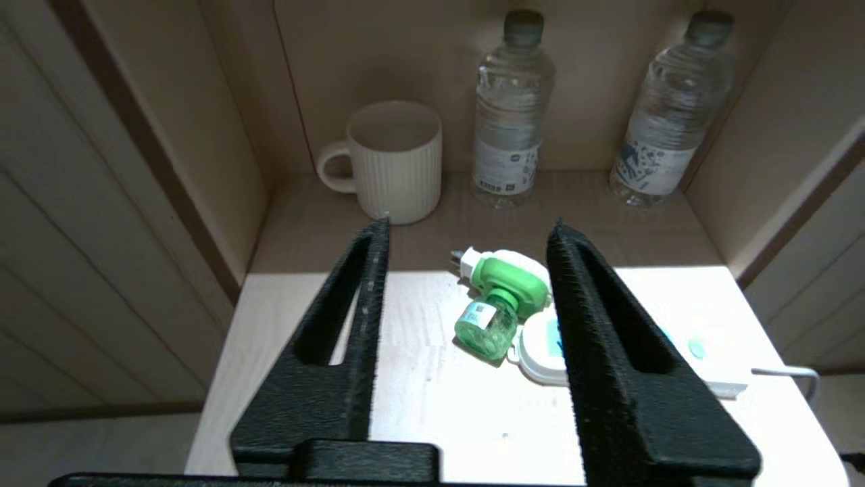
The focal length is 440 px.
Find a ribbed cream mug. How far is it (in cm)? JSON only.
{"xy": [395, 159], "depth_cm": 38.9}
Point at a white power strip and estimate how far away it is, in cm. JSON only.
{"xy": [718, 368], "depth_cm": 32.0}
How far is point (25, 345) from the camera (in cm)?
84.6
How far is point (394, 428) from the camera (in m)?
0.324
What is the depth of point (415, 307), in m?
0.388
